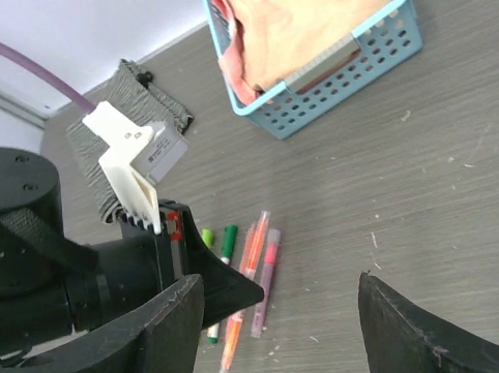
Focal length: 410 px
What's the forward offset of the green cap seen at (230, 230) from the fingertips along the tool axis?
0.235 meters
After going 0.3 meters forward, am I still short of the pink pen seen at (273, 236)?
no
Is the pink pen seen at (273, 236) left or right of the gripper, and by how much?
left by 0.009 meters
